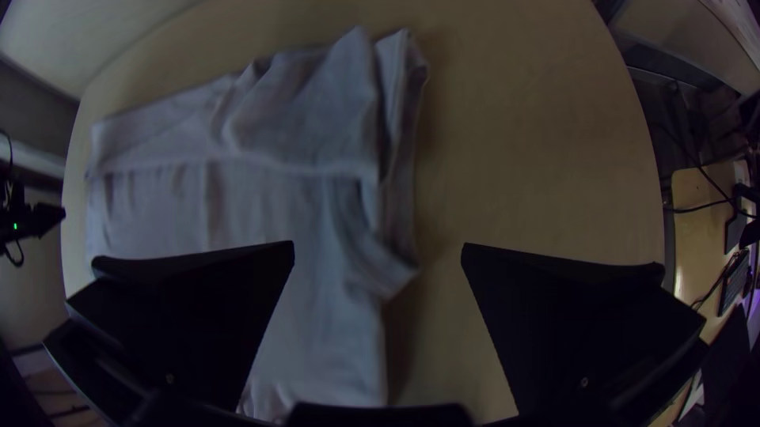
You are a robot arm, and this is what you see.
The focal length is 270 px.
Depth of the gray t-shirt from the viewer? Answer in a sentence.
The gray t-shirt is at a depth of 0.209 m.
